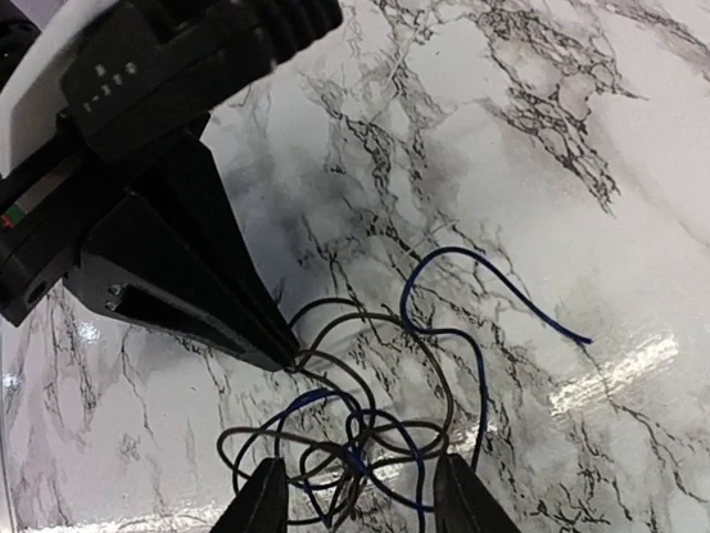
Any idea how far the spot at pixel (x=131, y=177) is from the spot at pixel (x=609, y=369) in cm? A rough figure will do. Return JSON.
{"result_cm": 16}

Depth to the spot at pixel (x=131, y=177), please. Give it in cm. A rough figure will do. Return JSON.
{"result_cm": 11}

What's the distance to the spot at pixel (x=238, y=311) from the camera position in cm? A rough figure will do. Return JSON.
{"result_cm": 13}

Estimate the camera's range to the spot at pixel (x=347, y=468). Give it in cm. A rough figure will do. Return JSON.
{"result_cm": 15}

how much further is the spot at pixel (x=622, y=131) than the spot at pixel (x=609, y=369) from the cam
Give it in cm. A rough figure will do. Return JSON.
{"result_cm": 2}

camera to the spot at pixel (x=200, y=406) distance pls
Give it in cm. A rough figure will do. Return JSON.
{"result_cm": 18}

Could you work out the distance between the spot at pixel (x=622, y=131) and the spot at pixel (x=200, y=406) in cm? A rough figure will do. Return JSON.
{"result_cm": 21}

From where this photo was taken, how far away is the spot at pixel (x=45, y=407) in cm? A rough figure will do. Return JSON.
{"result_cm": 22}

